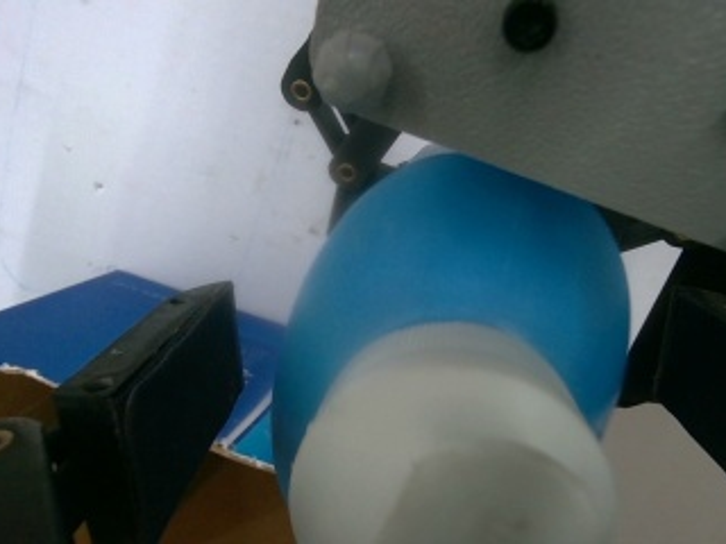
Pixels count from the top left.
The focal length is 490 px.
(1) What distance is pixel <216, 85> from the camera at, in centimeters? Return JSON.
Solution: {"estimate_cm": 34.3}
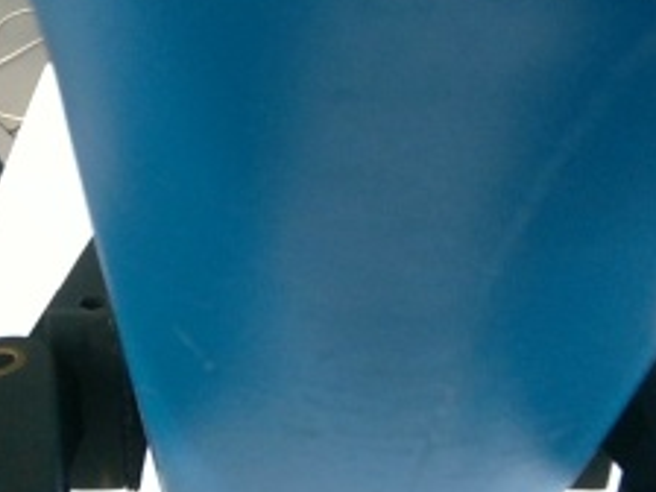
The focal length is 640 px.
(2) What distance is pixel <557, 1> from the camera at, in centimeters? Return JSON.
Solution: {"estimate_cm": 3.6}
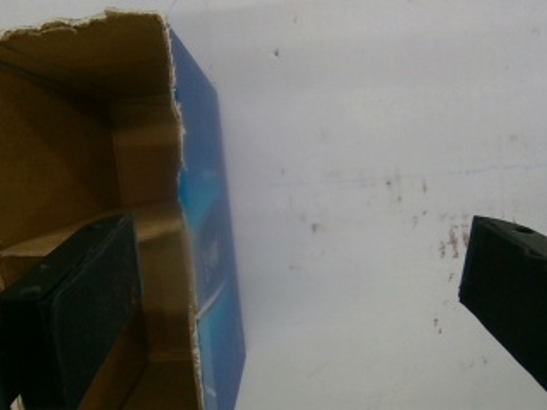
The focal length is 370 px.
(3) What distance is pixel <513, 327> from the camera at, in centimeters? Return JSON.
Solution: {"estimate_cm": 7.9}
